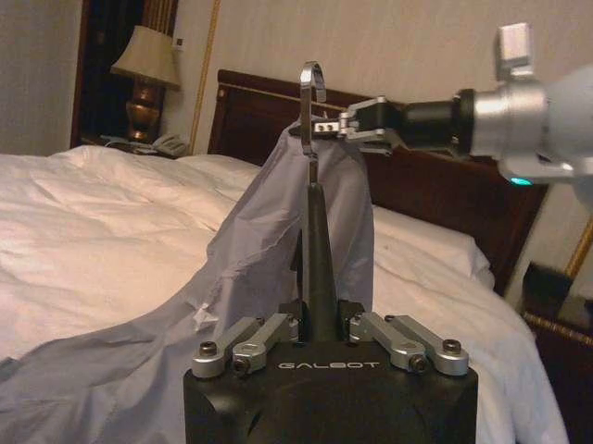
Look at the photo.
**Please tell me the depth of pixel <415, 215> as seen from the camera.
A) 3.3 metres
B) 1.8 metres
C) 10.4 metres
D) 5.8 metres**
B

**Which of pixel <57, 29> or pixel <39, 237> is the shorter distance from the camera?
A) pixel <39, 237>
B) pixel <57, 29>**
A

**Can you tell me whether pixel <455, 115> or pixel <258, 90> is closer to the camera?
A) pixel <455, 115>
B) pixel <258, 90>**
A

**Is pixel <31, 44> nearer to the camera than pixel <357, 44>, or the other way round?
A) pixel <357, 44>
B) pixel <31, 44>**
A

